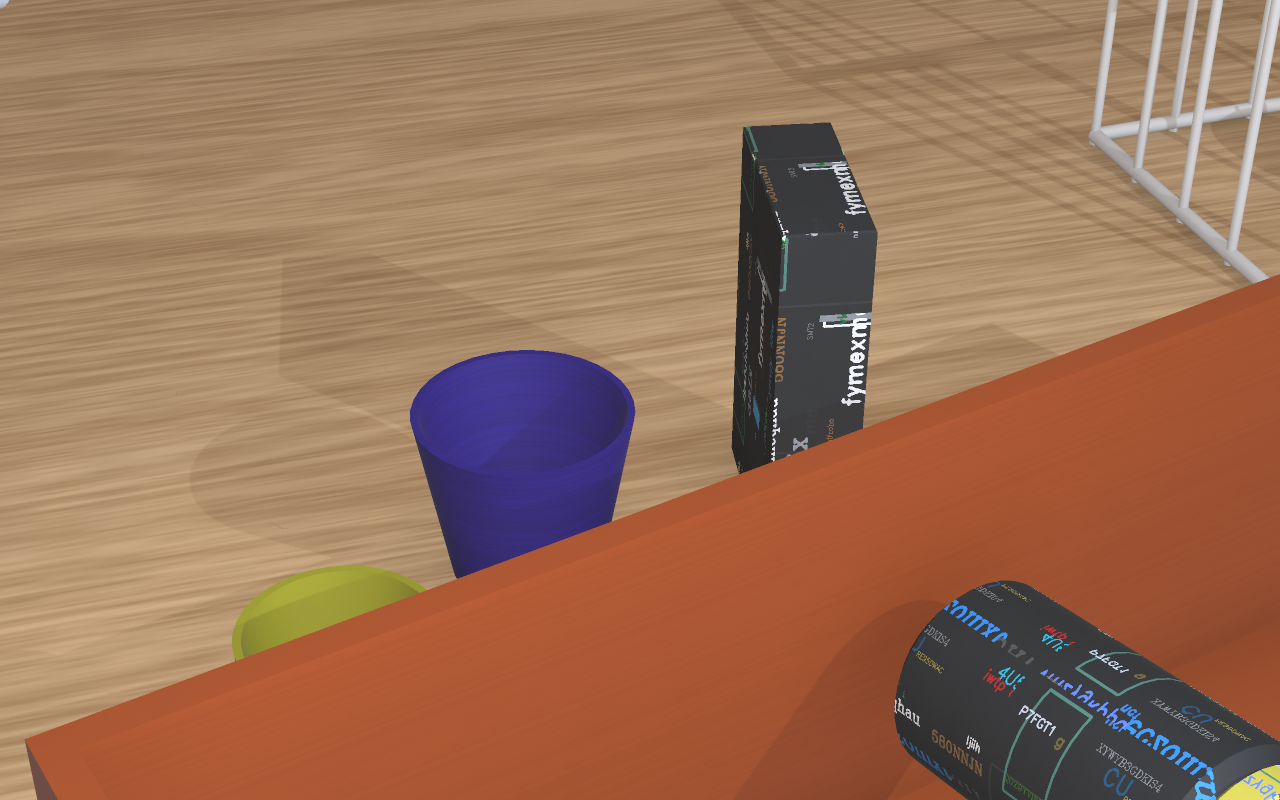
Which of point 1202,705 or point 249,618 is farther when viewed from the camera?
point 249,618

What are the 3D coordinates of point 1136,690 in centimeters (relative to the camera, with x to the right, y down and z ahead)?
(15.1, 8.8, 65.4)

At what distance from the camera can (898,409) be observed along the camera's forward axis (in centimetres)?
100.6

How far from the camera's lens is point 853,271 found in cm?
82.4

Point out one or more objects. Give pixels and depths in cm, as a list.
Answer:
- cup (520, 435): 91.8 cm

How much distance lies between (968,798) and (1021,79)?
0.69m

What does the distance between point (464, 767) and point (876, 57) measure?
766 mm

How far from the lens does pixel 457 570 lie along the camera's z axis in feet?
2.92

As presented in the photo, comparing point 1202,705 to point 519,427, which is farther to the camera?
point 519,427

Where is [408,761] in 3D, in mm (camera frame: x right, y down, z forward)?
(-69, 108, 642)

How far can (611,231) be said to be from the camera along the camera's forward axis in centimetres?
114.3

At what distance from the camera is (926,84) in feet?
4.24

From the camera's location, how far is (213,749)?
597 mm

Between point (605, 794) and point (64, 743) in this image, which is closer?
point (64, 743)

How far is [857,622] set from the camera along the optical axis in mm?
726

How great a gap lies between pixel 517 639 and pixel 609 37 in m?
0.76

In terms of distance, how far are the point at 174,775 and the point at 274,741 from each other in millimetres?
30

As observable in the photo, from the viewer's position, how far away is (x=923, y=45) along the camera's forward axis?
52.63 inches
